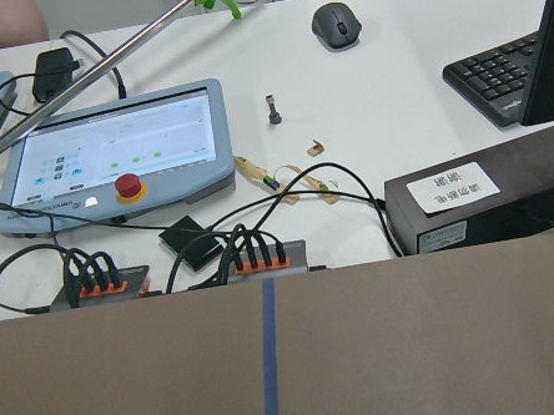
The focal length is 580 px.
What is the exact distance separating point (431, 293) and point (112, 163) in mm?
467

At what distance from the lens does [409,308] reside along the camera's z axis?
0.446 meters

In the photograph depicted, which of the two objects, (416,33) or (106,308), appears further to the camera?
(416,33)

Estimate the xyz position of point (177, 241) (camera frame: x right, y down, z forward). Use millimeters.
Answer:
(-112, 38, 666)

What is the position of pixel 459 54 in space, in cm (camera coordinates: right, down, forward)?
(26.9, -22.7, 83.5)

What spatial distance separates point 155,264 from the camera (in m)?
0.660

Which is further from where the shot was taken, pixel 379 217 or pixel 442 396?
pixel 379 217

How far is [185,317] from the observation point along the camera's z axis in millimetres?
480

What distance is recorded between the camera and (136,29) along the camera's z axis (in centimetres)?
105.0

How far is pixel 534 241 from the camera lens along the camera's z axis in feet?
1.528

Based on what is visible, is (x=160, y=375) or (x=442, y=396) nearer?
(x=442, y=396)

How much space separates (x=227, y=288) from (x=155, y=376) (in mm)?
91

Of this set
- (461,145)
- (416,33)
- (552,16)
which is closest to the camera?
(552,16)

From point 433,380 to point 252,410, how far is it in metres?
0.131

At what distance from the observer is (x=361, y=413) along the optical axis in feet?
1.306

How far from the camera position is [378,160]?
71.3 cm

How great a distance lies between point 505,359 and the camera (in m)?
0.403

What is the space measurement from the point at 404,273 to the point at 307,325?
91 mm

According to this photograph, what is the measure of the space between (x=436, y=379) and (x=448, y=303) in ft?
0.212

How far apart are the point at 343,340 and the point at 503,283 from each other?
135mm

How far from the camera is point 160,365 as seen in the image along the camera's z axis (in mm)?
454

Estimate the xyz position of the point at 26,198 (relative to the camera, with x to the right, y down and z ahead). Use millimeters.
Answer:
(-309, -11, 738)

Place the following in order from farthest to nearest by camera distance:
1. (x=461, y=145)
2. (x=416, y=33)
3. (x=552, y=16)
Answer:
(x=416, y=33)
(x=461, y=145)
(x=552, y=16)
